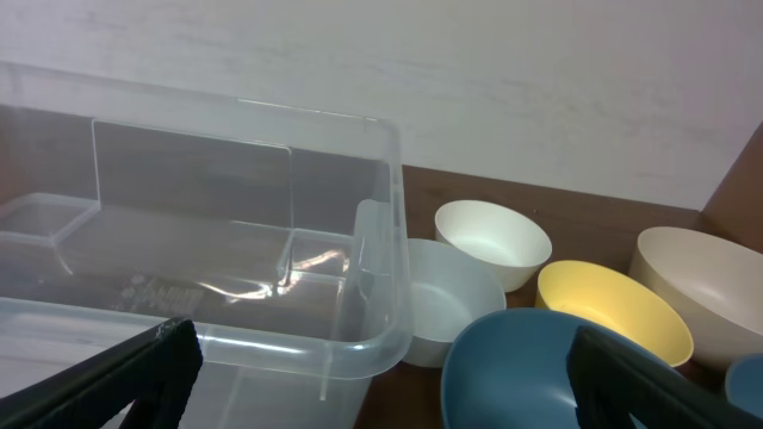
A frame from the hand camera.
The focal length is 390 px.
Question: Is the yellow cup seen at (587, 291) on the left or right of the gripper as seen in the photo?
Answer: right

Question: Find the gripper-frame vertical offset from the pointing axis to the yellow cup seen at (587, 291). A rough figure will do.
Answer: 15 cm down

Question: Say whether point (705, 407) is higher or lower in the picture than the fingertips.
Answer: lower

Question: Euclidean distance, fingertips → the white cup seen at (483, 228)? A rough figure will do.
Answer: 38 cm

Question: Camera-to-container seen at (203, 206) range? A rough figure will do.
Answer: 39 cm

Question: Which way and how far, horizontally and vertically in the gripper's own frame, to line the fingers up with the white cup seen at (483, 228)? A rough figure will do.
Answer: 12 cm right / 13 cm down

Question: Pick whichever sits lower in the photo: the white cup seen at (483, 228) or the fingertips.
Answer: the fingertips

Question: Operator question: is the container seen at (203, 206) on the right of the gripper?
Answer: no

